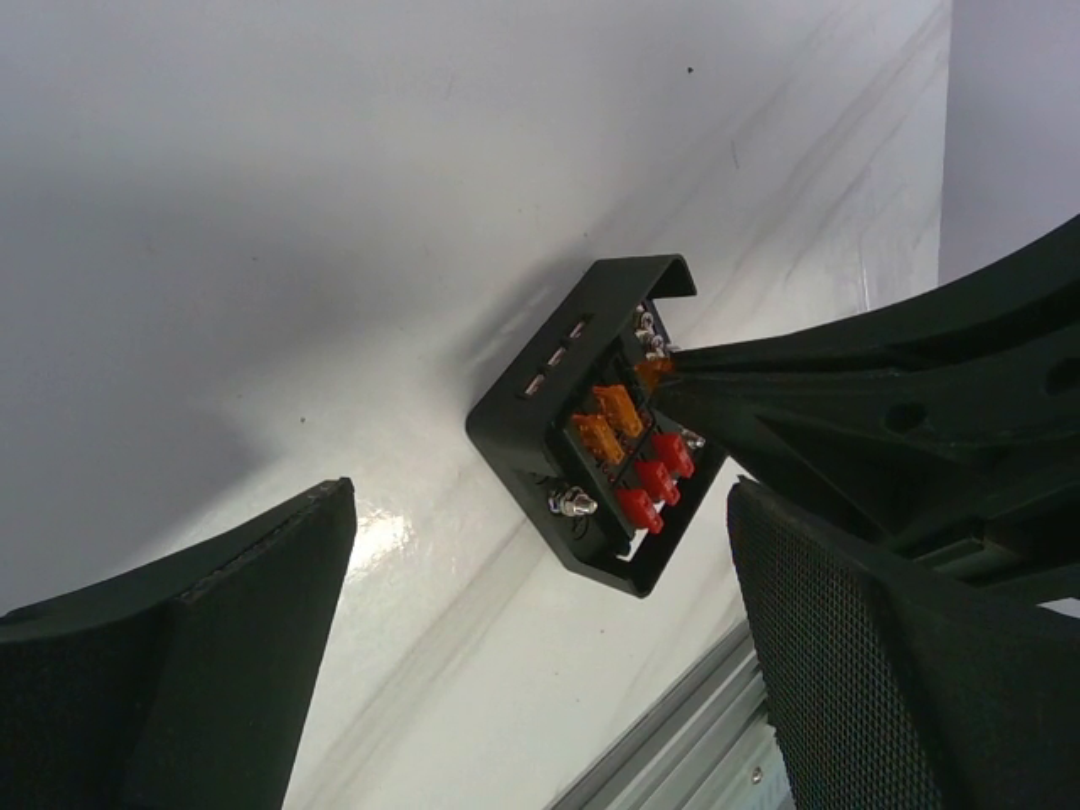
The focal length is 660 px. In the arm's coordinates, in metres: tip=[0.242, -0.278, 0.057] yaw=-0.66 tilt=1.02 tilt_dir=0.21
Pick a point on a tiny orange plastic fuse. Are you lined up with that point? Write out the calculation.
Tiny orange plastic fuse: pixel (613, 397)
Going straight down, the gripper lands at: (390, 453)
Offset right in the picture ~ 0.060 m
Offset up in the picture ~ 0.012 m
Picture right, in the arm's axes = (cos(yaw), sin(yaw)) = (cos(-0.66), sin(-0.66)) = (0.790, -0.613)
Picture up, in the arm's axes = (-sin(yaw), cos(yaw)) = (0.613, 0.790)
Move = offset right * picture right + offset up * picture up = 0.060 * (0.790, -0.613) + 0.012 * (0.613, 0.790) = (0.055, -0.027) m
New position = tip + move = (0.242, -0.278) + (0.055, -0.027) = (0.297, -0.305) m
Length of the move = sqrt(0.055**2 + (-0.027)**2) = 0.061 m
Lined up (within 0.02 m)? 0.061 >= 0.02, so no
